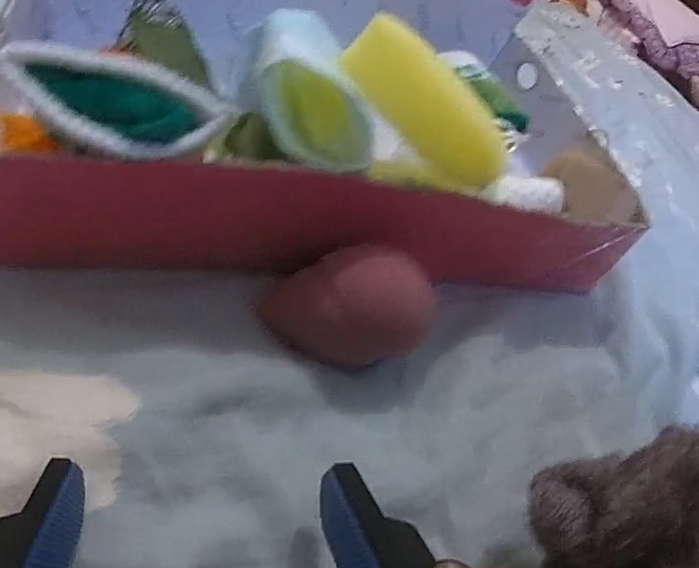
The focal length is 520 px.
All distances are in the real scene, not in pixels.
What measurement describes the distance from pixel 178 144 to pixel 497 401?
0.448 ft

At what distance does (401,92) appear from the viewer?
14.7 centimetres

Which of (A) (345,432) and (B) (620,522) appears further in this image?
(A) (345,432)

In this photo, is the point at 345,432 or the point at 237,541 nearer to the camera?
the point at 237,541

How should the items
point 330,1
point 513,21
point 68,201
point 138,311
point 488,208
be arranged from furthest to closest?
point 513,21 > point 330,1 > point 488,208 > point 138,311 > point 68,201

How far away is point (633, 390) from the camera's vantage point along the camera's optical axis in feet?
0.73

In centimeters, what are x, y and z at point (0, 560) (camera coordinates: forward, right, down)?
(6.3, -5.6, 4.7)

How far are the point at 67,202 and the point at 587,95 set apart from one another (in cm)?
59.5

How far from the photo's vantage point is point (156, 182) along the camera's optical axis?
0.13m

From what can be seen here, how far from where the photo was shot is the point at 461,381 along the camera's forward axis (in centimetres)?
18.0

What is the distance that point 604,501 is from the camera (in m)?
0.11

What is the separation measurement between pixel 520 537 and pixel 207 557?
103 millimetres

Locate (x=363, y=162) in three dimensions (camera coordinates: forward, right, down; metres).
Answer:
(0.144, 0.005, -0.034)

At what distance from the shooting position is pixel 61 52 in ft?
0.35

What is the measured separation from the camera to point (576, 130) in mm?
274

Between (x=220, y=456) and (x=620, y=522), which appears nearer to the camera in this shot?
(x=620, y=522)

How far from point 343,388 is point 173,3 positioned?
0.22 meters

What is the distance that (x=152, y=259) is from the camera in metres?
0.15

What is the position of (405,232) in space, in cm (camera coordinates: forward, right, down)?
(17.3, 1.9, -1.7)

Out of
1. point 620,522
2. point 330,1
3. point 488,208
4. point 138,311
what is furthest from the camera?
point 330,1

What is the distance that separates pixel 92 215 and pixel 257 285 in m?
0.06

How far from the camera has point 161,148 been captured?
0.395ft

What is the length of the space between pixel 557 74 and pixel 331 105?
0.57 m
